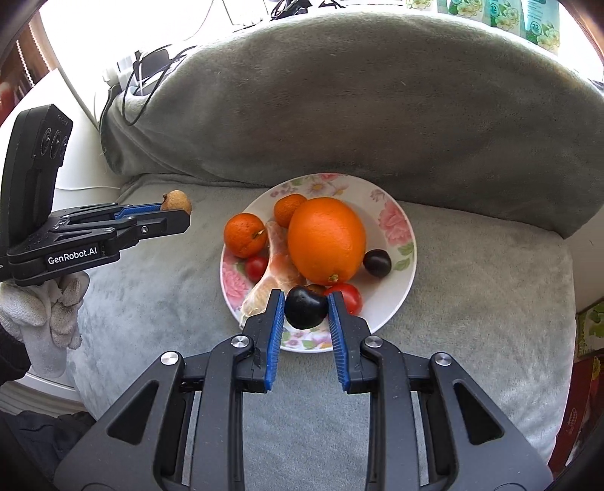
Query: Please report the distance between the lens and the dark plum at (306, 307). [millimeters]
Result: 118 mm.
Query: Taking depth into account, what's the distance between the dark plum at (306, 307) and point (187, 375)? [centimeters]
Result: 7.1 cm.
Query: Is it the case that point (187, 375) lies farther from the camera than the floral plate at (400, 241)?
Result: No.
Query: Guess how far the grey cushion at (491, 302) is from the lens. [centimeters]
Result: 15.6 cm.
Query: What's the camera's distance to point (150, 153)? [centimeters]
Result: 30.4 cm.
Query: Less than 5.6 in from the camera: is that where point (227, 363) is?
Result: Yes.
